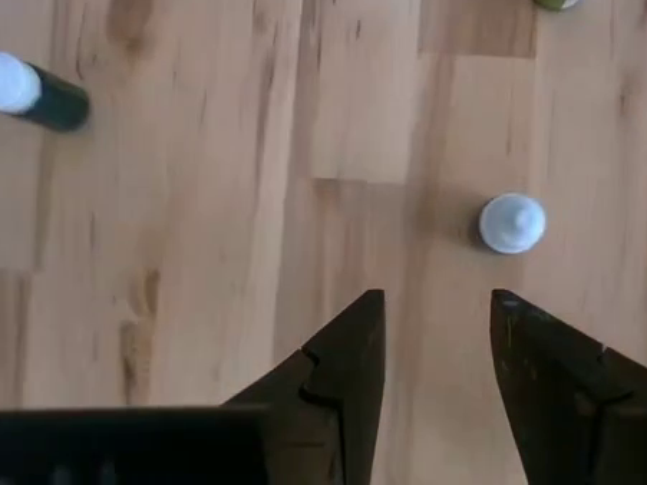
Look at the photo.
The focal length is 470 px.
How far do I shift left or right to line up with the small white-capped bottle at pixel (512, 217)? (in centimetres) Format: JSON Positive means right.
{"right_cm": 2.3}

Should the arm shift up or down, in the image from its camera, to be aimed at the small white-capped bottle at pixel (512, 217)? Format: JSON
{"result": "up"}

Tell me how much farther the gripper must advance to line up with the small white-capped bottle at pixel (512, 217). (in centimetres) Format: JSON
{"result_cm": 2.7}

